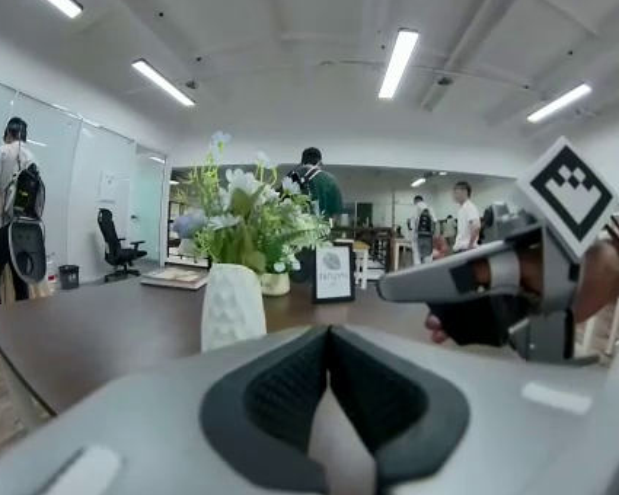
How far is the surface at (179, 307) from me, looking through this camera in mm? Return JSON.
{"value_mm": 572}

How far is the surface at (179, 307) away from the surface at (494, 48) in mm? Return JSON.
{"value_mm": 4181}

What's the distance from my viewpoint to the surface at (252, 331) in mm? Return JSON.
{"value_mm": 210}

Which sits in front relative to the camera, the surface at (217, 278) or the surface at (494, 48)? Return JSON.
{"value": "surface at (217, 278)"}

